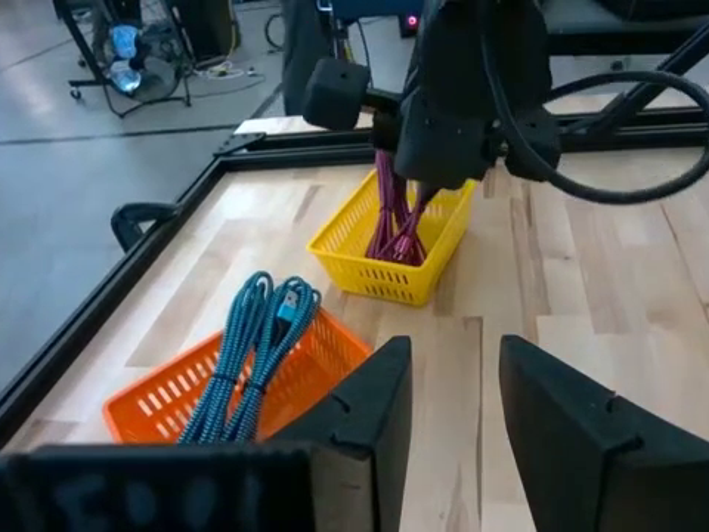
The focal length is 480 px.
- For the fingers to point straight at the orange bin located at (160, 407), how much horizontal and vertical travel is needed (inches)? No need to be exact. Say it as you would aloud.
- Seven inches left and six inches down
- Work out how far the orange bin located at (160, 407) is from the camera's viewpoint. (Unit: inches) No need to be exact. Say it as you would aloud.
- Thirteen inches
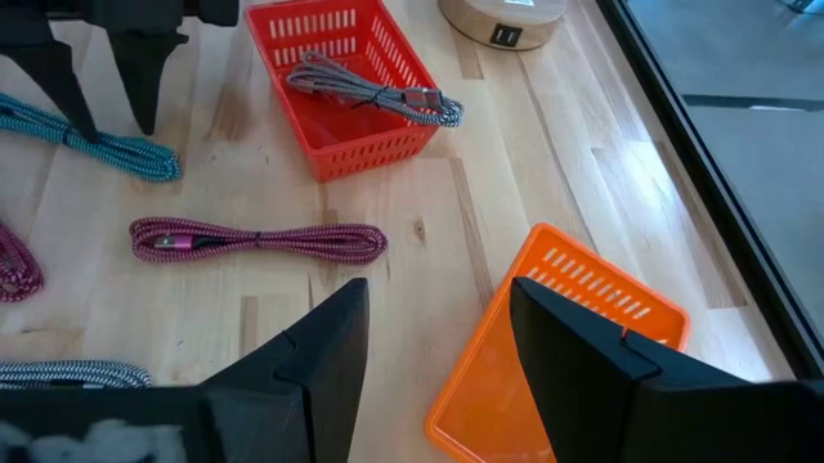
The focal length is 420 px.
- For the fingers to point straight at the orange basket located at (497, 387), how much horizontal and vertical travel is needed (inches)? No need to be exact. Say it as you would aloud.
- Two inches right and five inches down
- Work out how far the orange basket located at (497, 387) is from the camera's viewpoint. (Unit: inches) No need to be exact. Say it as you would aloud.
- Eleven inches
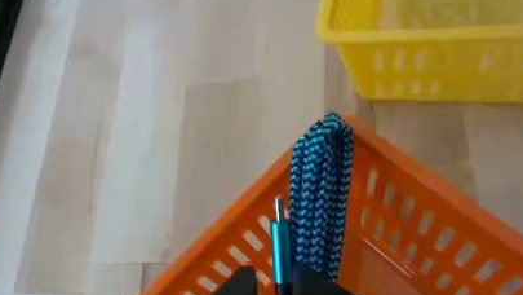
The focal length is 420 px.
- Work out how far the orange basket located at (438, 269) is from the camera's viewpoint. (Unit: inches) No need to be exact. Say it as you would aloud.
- Five inches
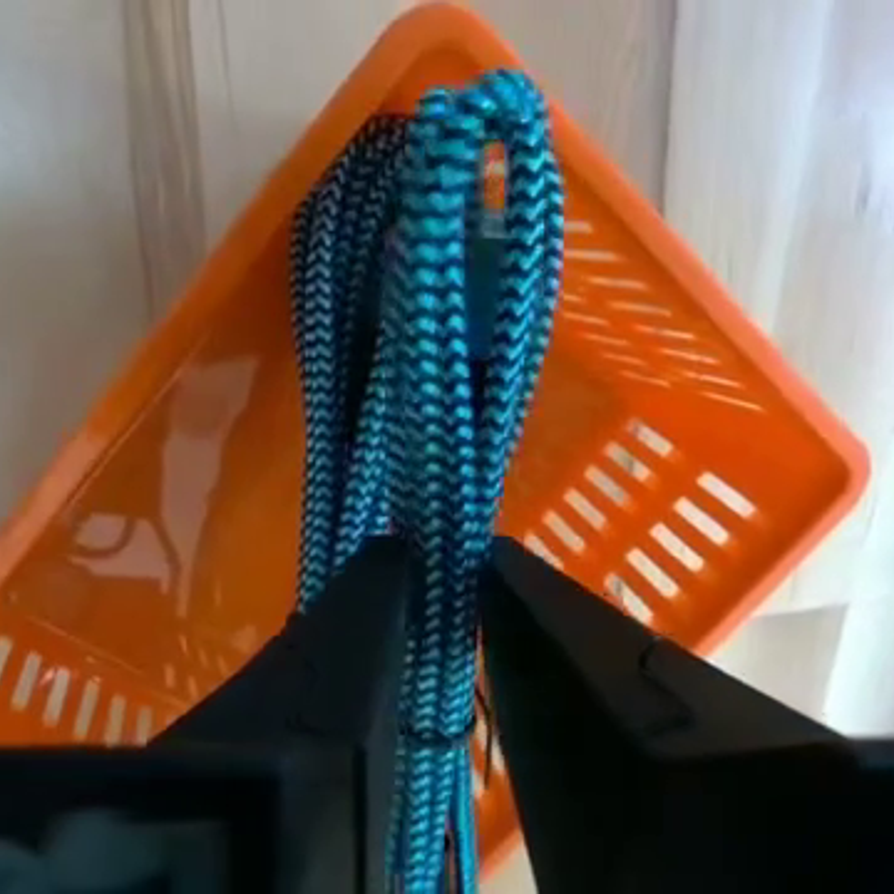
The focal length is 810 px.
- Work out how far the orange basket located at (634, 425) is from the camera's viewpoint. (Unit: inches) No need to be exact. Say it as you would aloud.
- Seven inches
